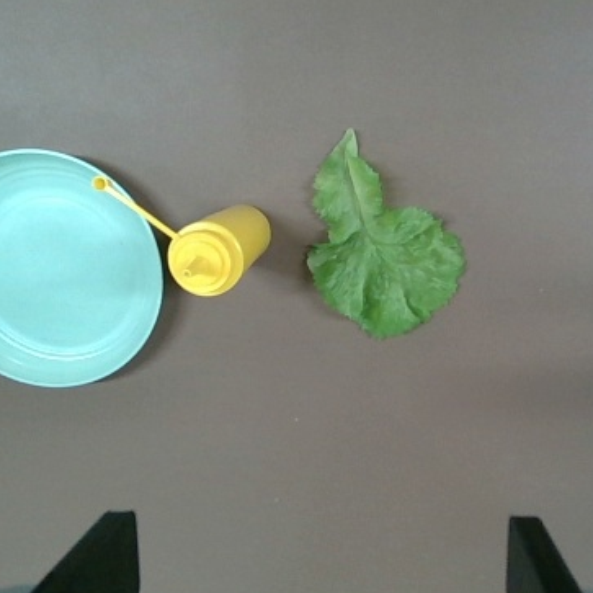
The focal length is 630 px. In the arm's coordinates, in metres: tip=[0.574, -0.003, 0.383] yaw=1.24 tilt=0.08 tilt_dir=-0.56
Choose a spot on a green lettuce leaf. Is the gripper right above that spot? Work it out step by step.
Green lettuce leaf: pixel (389, 268)
Spot straight below the gripper: (359, 287)
Gap right in the image: about 0.025 m
Gap up in the image: about 0.014 m
Image right, in the arm's axes = (cos(yaw), sin(yaw)) = (cos(1.24), sin(1.24)) = (0.325, 0.946)
Image up, in the arm's axes = (-sin(yaw), cos(yaw)) = (-0.946, 0.325)
Move = gap right * image right + gap up * image up = 0.025 * (0.325, 0.946) + 0.014 * (-0.946, 0.325) = (-0.005, 0.028) m
Goal = tip + move = (0.574, -0.003) + (-0.005, 0.028) = (0.569, 0.025) m
Length of the move = sqrt((-0.005)^2 + 0.028^2) = 0.028 m
Lined up (within 0.02 m)? 0.028 >= 0.02, so no
